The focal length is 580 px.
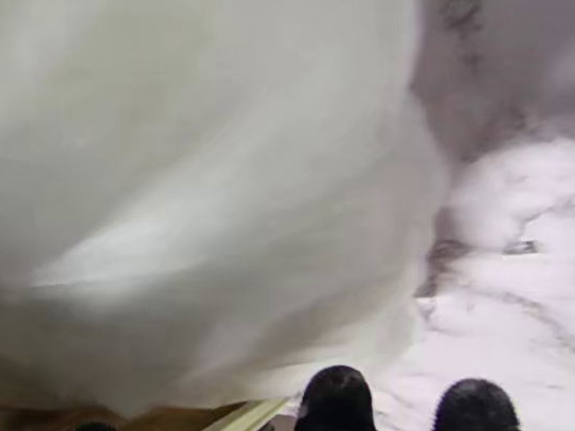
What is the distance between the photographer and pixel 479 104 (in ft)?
0.60

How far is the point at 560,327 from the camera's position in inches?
11.09

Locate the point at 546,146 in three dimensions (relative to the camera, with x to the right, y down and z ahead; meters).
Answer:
(0.073, -0.020, 0.192)

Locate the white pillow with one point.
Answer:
(70, 113)

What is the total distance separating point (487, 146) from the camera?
197 mm

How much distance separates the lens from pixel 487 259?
0.25 m

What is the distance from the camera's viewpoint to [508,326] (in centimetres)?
29.2

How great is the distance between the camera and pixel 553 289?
25.6 centimetres

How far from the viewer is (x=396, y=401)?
430 mm

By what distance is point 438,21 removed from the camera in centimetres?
16.2
